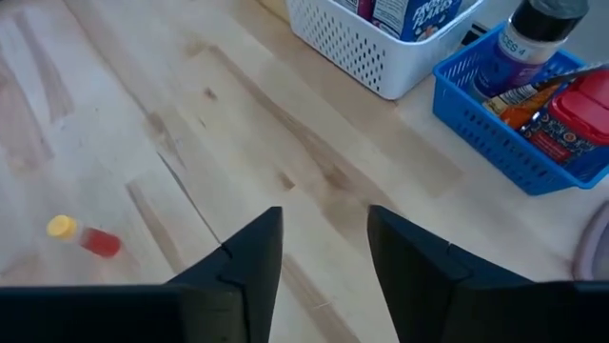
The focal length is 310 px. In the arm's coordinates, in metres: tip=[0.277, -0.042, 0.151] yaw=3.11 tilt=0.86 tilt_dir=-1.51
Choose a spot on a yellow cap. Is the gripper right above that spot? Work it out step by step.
Yellow cap: pixel (61, 227)
Going straight down, the gripper lands at: (337, 288)
Offset right in the image: about -0.195 m
Offset up in the image: about 0.033 m
Image right, in the arm's axes = (cos(yaw), sin(yaw)) = (cos(3.11), sin(3.11)) = (-1.000, 0.032)
Image up, in the arm's axes = (-sin(yaw), cos(yaw)) = (-0.032, -1.000)
Move = offset right * image right + offset up * image up = -0.195 * (-1.000, 0.032) + 0.033 * (-0.032, -1.000) = (0.194, -0.039) m
New position = tip + move = (0.277, -0.042) + (0.194, -0.039) = (0.471, -0.081) m
Distance to move = sqrt(0.194^2 + (-0.039)^2) = 0.198 m
Lined up (within 0.02 m)? 0.198 >= 0.02, so no
